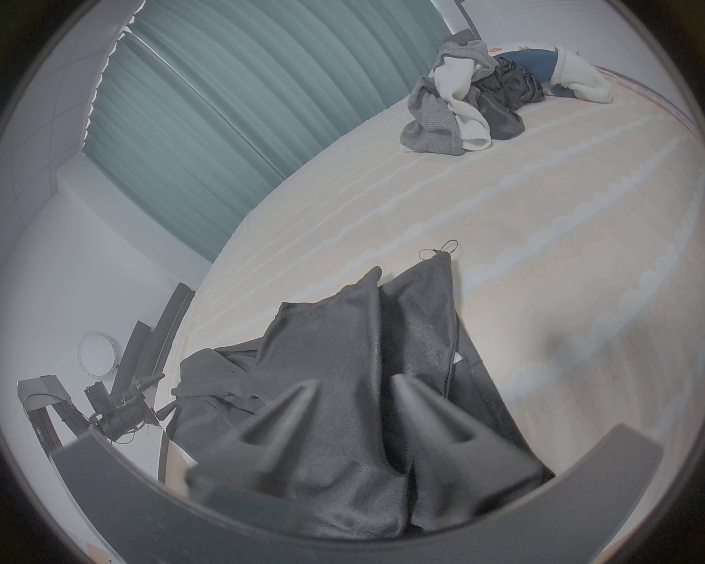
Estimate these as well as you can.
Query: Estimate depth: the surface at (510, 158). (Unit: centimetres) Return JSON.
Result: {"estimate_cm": 15.7}
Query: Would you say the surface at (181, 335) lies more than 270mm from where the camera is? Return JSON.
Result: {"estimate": true}
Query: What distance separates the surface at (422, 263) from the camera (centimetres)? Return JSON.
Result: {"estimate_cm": 14.2}
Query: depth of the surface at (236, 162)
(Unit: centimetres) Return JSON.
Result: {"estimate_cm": 130.3}
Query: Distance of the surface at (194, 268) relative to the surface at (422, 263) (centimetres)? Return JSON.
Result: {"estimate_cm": 282.3}
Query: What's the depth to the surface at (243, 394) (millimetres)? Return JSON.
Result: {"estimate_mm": 189}
